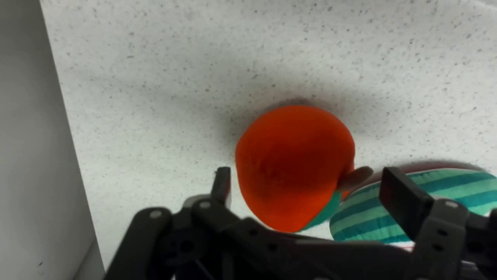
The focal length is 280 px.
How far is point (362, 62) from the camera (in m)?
0.173
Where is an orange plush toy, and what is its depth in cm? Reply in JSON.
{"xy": [296, 150], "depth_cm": 17.7}
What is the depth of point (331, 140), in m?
0.178
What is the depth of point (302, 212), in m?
0.187
